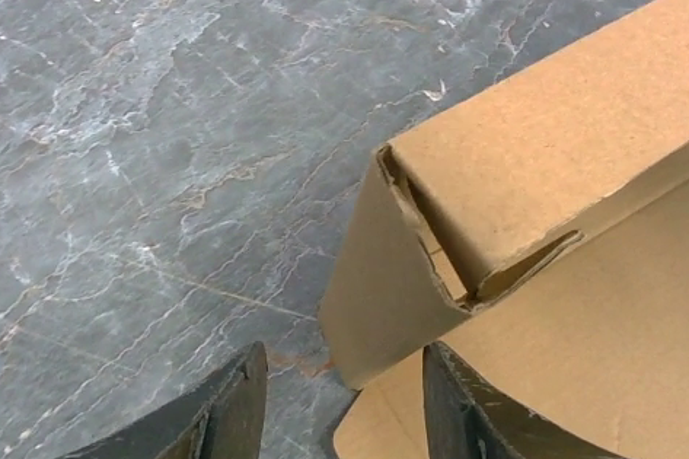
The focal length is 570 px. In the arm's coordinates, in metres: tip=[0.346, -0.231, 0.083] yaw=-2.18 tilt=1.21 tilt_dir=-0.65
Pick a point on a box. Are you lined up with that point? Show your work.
Box: pixel (548, 228)
Going straight down, the gripper lands at: (326, 397)
Offset right in the image ≈ 0.027 m
Offset up in the image ≈ 0.007 m
Image right, in the arm's axes = (cos(yaw), sin(yaw)) = (cos(-2.18), sin(-2.18)) = (-0.572, -0.820)
Image up, in the arm's axes = (-sin(yaw), cos(yaw)) = (0.820, -0.572)
Move = offset right · image right + offset up · image up = 0.027 · (-0.572, -0.820) + 0.007 · (0.820, -0.572) = (-0.010, -0.026) m
New position = tip + move = (0.346, -0.231) + (-0.010, -0.026) = (0.336, -0.257) m
Length of the move = √((-0.010)² + (-0.026)²) = 0.028 m
Lined up (within 0.02 m)? 0.028 ≥ 0.02, so no
